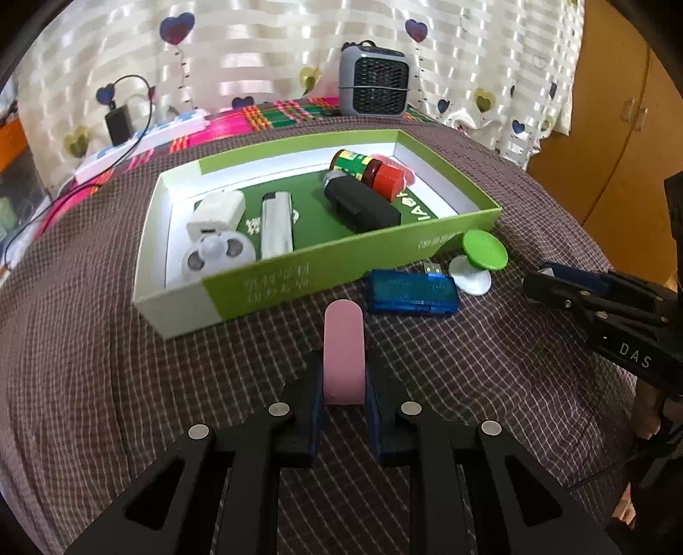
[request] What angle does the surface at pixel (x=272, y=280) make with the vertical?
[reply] 1°
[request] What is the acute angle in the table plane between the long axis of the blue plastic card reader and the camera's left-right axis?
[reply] 0°
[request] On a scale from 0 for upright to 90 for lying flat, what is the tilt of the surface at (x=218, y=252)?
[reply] 75°
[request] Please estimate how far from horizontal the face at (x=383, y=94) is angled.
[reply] 85°
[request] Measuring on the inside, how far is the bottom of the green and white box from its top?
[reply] 1.3 in
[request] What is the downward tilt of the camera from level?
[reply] 51°
